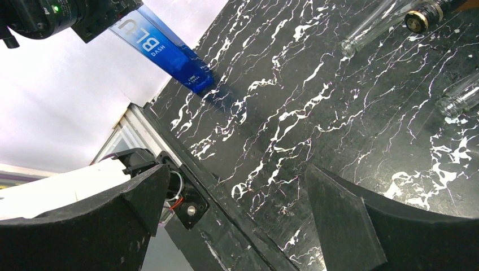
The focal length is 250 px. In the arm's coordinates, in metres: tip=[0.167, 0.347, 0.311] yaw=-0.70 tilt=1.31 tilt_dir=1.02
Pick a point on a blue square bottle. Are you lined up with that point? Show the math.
Blue square bottle: at (170, 51)
Going straight down, the gripper lands at: (327, 212)
Offset right in the image: about -0.230 m
Offset up in the image: about 0.309 m
Image right, in the arm's axes = (cos(yaw), sin(yaw)) = (cos(-0.70), sin(-0.70)) = (0.765, -0.644)
Image up, in the arm's axes = (-sin(yaw), cos(yaw)) = (0.644, 0.765)
Move = offset right * image right + offset up * image up = -0.230 * (0.765, -0.644) + 0.309 * (0.644, 0.765) = (0.023, 0.385) m
Goal = tip + move = (0.167, 0.347) + (0.023, 0.385) = (0.190, 0.732) m
Length of the move = sqrt(0.023^2 + 0.385^2) = 0.386 m
Lined up (within 0.02 m)? 0.386 >= 0.02, so no
